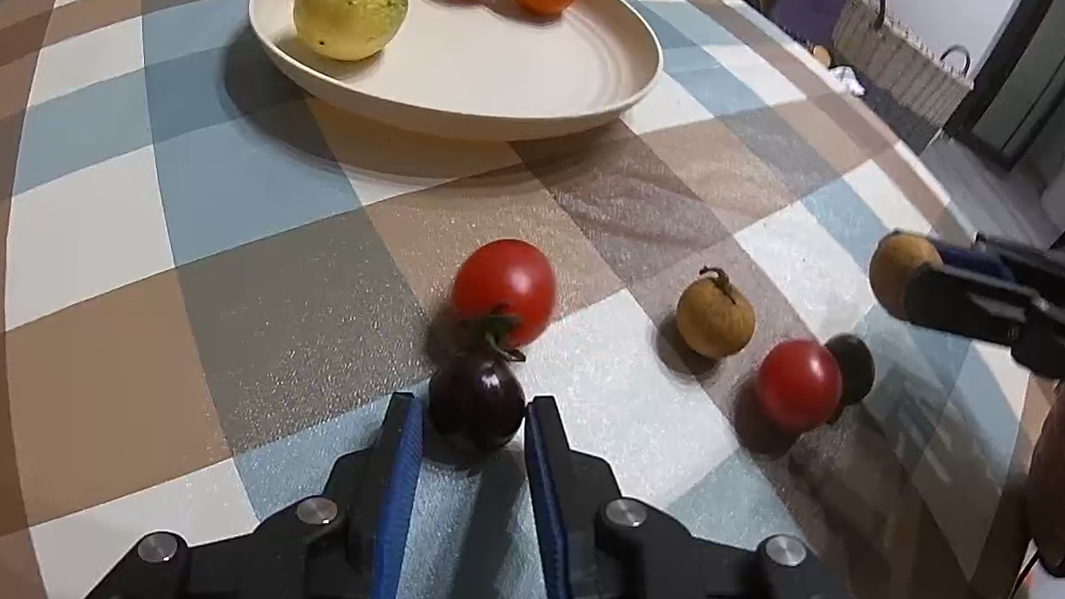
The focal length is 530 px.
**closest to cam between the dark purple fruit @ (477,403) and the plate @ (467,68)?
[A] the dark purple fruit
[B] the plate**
[A]

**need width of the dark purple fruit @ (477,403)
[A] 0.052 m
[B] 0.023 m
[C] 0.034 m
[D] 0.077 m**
[B]

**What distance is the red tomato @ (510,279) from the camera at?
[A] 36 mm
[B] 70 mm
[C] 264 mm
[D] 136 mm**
[D]

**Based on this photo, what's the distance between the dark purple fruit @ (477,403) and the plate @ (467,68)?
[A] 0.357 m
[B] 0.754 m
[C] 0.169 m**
[C]

